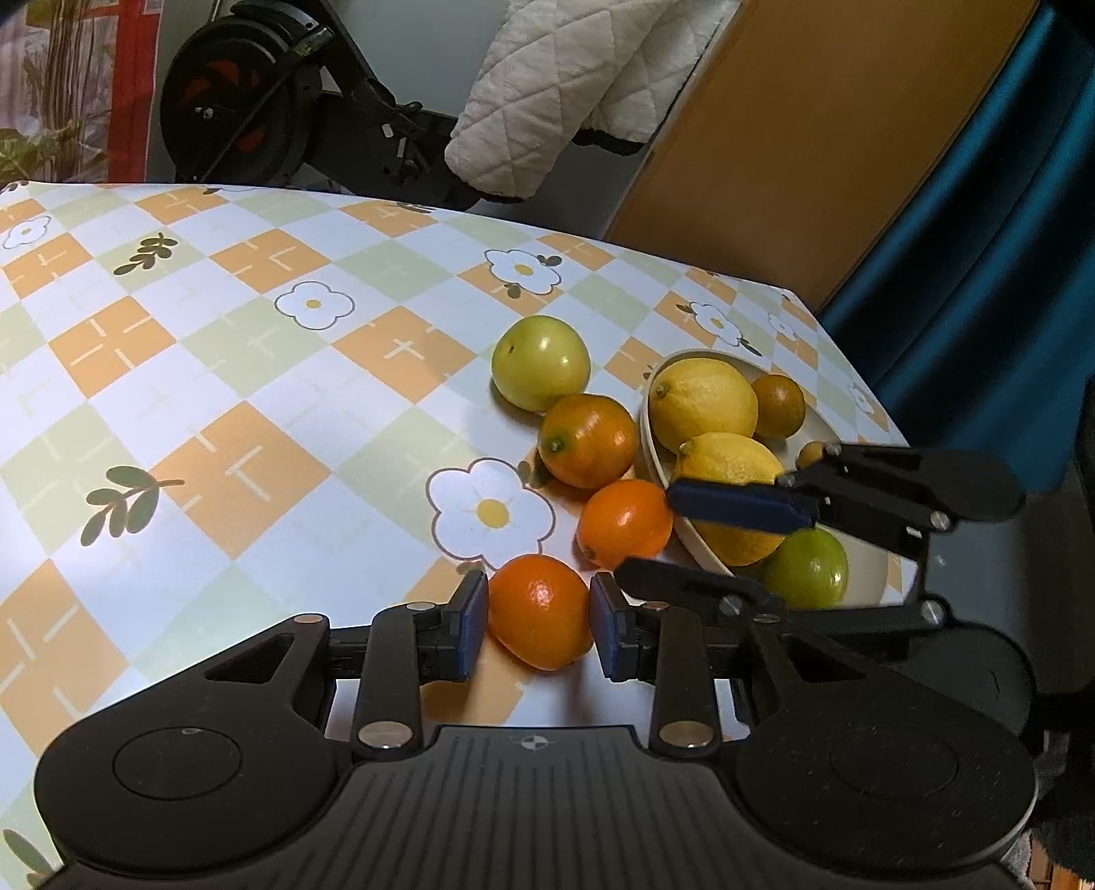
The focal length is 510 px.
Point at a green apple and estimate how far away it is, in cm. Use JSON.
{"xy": [541, 363], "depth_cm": 22.7}
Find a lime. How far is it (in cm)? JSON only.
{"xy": [808, 569], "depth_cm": 20.9}
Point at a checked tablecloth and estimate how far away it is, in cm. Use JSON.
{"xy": [206, 384], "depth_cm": 18.9}
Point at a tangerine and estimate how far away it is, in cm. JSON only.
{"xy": [541, 620], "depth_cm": 15.4}
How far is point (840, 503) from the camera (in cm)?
15.8
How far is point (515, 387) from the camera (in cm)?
23.2
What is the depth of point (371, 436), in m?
0.210
